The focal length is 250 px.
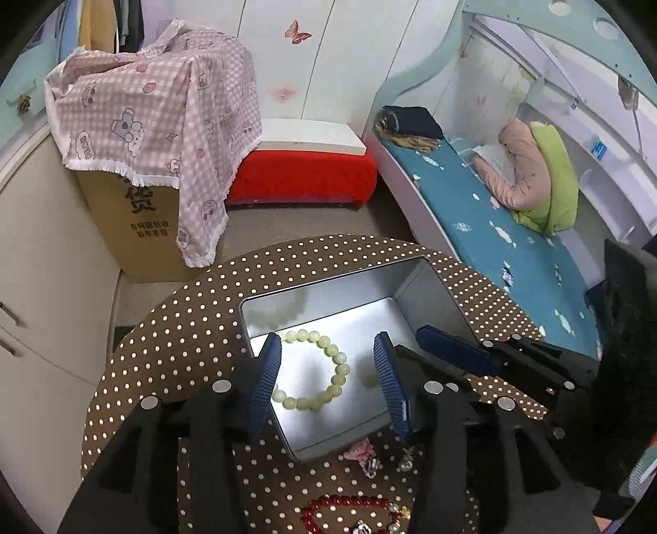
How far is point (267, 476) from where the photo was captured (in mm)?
134

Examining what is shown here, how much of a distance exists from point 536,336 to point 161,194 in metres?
0.915

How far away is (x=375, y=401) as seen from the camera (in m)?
0.182

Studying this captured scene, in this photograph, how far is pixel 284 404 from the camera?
164 mm

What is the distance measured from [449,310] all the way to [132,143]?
694mm

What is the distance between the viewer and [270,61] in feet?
2.889

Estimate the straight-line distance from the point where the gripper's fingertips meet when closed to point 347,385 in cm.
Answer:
7.6

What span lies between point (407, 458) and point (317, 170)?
3.818ft

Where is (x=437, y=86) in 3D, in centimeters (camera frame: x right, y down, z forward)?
(64.9, -113.1, 110.9)

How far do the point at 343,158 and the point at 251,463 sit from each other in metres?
1.189

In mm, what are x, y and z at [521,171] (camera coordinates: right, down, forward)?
(1025, -555, 989)

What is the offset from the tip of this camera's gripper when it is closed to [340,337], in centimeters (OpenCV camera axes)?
(0.9, 1.7, 7.8)

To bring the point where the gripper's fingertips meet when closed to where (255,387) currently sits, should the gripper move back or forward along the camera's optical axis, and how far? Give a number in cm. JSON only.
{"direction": "back", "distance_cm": 5.2}

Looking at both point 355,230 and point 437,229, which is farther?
point 355,230

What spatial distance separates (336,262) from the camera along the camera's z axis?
0.256 meters

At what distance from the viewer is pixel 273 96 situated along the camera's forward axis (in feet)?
3.455

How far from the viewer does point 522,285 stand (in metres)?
0.778

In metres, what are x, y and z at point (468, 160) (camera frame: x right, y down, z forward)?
(0.863, -0.714, 1.296)

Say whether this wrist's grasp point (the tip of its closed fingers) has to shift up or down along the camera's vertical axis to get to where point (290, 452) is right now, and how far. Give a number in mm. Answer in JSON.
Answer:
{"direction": "down", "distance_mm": 49}

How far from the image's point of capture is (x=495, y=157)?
3.680 ft

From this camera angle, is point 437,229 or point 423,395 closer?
point 423,395

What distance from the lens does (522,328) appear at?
26.4cm

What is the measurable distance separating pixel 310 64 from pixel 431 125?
0.708 meters

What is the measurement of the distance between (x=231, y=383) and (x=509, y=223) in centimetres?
136.9

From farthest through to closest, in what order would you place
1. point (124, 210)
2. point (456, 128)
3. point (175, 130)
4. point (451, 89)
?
point (456, 128), point (451, 89), point (124, 210), point (175, 130)

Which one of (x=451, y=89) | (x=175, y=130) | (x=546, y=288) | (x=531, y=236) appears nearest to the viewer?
(x=175, y=130)

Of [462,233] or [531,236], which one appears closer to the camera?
[462,233]
